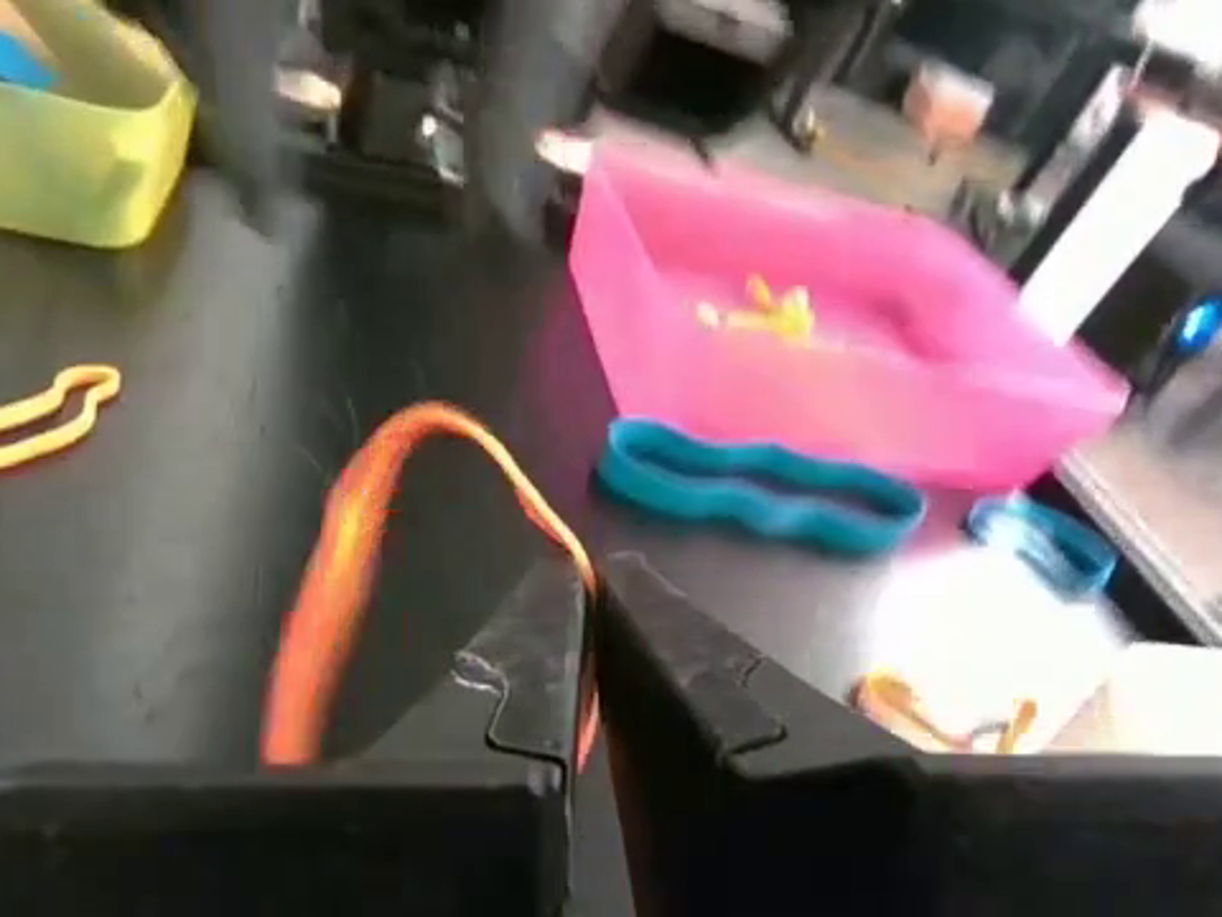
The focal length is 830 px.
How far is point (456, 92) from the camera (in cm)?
47.1
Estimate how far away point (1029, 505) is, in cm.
42.3
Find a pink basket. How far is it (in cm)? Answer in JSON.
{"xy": [927, 390], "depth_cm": 37.2}
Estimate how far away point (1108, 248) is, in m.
1.512
